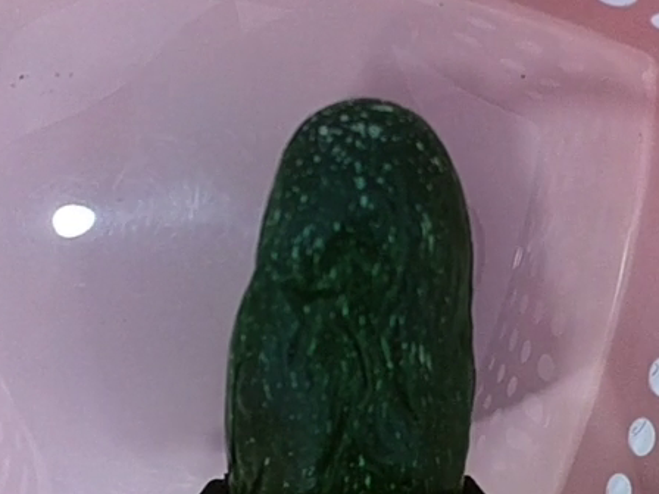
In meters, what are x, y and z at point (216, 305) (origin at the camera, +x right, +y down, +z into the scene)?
(-0.023, 0.012, 0.101)

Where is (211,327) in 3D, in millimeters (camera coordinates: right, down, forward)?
(-25, 17, 102)

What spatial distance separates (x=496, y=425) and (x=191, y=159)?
91 mm

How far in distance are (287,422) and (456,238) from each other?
36 mm

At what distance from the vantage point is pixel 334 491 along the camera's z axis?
0.209 feet

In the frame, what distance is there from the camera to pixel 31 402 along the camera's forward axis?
0.101m

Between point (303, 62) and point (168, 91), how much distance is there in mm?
28

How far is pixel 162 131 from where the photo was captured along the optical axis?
9.6cm

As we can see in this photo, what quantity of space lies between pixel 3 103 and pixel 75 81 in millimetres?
19

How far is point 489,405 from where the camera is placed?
0.109 metres

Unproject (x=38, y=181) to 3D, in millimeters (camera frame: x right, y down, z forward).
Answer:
(-62, -14, 95)

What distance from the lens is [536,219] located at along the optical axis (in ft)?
0.341

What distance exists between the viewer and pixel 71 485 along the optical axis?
10.5 cm

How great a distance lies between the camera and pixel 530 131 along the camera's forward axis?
101mm

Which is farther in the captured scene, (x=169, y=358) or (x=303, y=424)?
(x=169, y=358)

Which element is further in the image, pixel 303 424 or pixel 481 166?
pixel 481 166

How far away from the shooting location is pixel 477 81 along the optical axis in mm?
99

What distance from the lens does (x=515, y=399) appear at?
110 millimetres

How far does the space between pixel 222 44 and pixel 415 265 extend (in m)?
0.060

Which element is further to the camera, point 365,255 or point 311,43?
point 311,43

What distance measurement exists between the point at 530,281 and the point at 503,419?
0.034m
